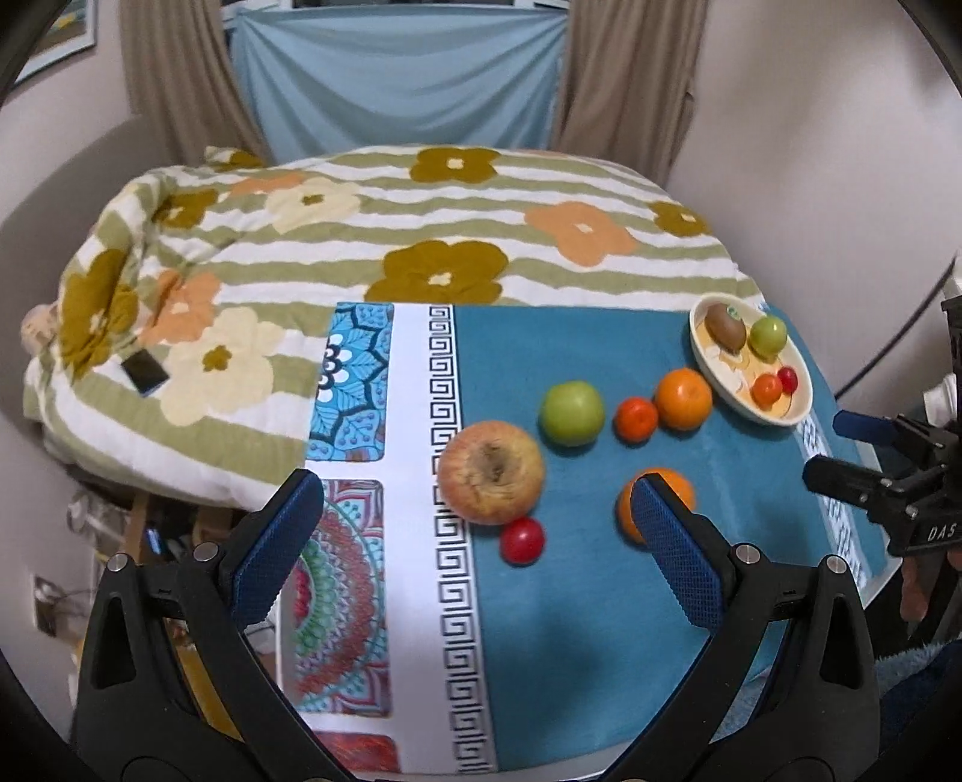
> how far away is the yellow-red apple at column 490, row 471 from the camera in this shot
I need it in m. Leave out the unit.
0.22
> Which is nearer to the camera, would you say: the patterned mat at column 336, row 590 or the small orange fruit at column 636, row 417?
patterned mat
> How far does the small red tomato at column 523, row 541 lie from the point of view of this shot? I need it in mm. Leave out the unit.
226
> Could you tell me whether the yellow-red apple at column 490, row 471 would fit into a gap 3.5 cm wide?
No.
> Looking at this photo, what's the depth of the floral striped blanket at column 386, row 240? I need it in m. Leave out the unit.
0.78
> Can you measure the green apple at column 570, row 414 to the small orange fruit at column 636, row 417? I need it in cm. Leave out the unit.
7
